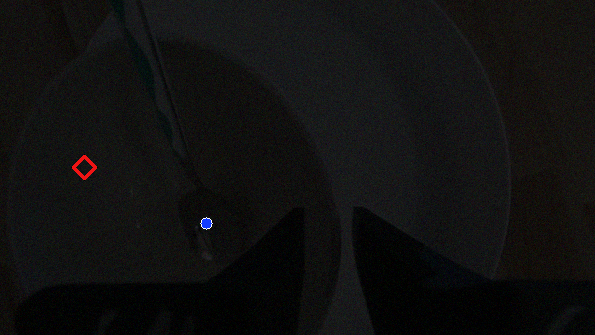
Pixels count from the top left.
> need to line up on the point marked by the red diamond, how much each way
Left 12.1 cm, then up 0.3 cm.
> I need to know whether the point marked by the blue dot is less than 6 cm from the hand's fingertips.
No.
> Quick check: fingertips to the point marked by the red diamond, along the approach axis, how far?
4.6 cm.
